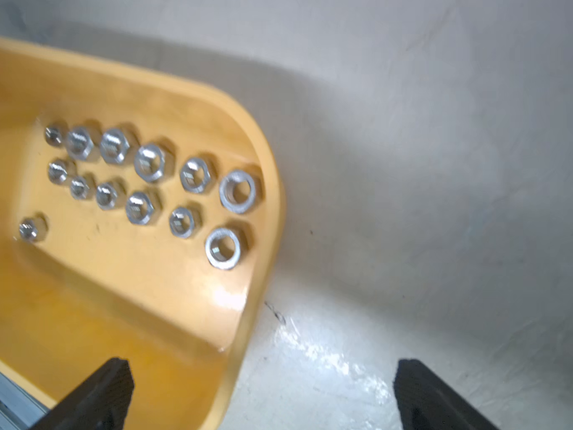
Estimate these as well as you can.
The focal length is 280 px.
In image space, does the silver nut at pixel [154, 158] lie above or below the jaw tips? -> above
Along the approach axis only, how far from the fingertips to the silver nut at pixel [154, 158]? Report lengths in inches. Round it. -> 5 in
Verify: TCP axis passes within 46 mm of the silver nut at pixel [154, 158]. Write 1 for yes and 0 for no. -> 0
